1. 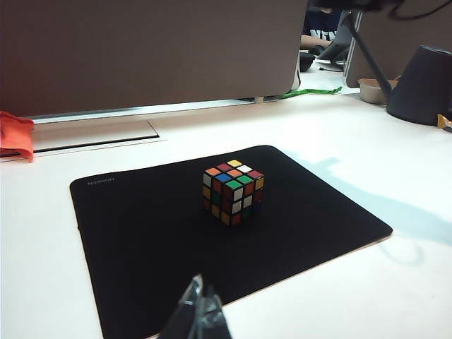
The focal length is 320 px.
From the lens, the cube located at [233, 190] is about thirty-eight centimetres away.
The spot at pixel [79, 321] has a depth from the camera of twenty-nine centimetres.
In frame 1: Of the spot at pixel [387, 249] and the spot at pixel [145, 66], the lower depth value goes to the spot at pixel [387, 249].
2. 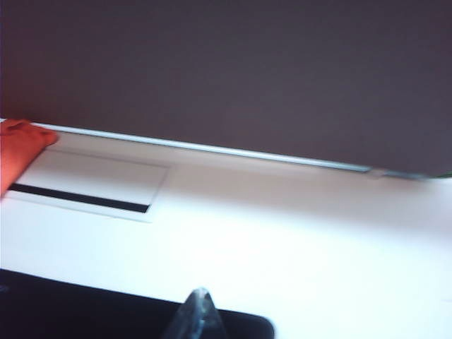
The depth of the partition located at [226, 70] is forty-two centimetres.
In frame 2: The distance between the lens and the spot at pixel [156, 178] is fifty centimetres.
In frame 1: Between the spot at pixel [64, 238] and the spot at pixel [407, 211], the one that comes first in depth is the spot at pixel [64, 238].
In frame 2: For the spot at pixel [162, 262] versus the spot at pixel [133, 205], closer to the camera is the spot at pixel [162, 262].
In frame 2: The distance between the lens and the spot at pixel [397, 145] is forty-six centimetres.
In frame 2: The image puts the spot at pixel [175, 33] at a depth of forty centimetres.
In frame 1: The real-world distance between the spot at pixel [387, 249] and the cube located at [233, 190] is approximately twenty centimetres.
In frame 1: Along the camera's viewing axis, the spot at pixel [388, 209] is forty-seven centimetres out.
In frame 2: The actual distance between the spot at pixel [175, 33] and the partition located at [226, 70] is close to eight centimetres.
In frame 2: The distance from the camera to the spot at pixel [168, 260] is forty centimetres.
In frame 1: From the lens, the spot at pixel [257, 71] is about eighty-two centimetres away.
